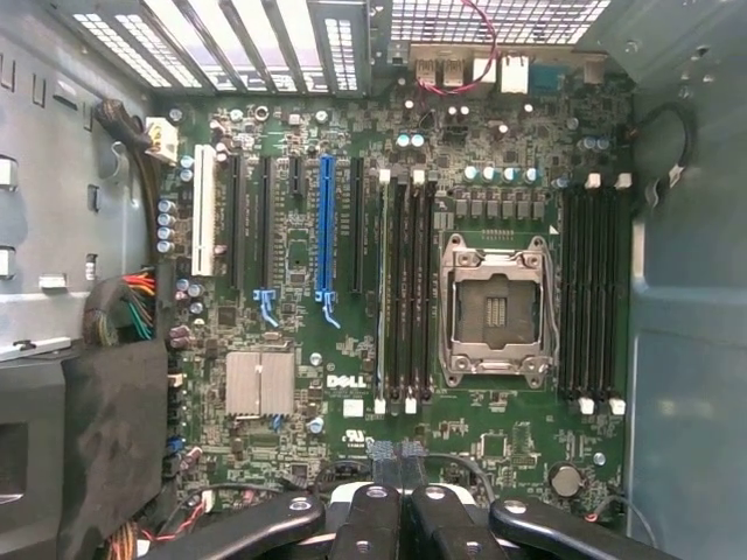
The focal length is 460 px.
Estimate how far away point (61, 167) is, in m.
0.231
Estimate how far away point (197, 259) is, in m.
0.303
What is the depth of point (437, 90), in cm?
31.2
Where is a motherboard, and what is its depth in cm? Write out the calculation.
Position in the image: (377, 291)
Endpoints: (176, 283), (625, 292)
Size in the image = √((625 - 176)² + (292 - 283)²) = 449 px
True size ≈ 30.6 cm
Distance from the camera = focal length · true size / size in the image = 460 · 30.6 / 449 = 31.3 cm
